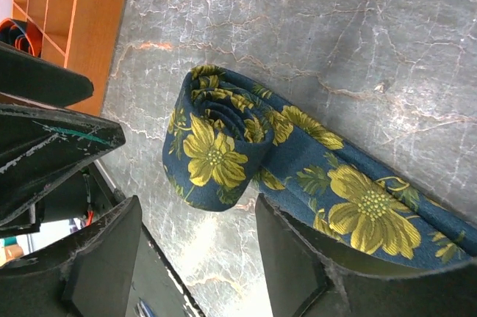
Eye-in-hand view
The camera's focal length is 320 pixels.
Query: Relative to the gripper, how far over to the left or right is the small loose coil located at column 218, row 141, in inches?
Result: For the small loose coil located at column 218, row 141: 0.4 inches to the right.
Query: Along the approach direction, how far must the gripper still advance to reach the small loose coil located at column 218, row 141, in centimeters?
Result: Roughly 2.8 centimeters.
